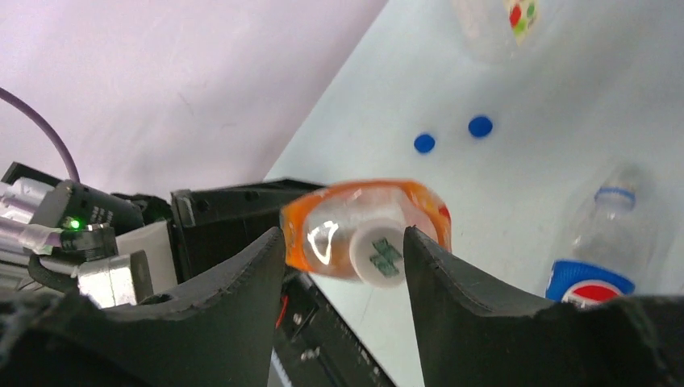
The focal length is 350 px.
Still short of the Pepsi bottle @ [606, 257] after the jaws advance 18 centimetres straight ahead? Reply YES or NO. NO.
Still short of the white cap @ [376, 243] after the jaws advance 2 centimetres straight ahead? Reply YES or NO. NO.
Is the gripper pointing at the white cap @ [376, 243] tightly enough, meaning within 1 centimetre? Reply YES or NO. NO.
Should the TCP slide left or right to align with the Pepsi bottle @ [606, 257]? Right.
